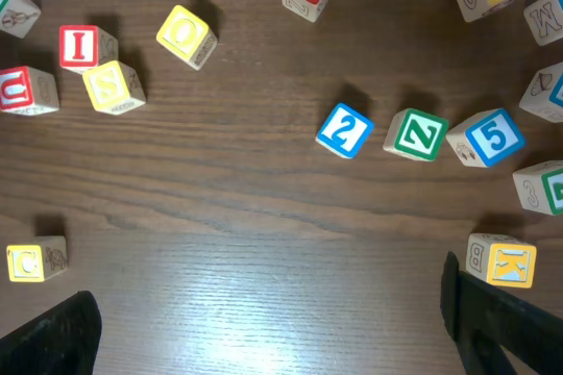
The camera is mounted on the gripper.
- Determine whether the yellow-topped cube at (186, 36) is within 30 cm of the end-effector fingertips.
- yes
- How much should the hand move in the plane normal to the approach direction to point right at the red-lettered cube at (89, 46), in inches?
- left 5.0 in, up 2.4 in
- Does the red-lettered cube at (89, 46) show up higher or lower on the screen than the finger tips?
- higher
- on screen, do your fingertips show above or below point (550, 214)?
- below
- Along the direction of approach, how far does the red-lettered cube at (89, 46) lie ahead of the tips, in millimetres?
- 195 mm
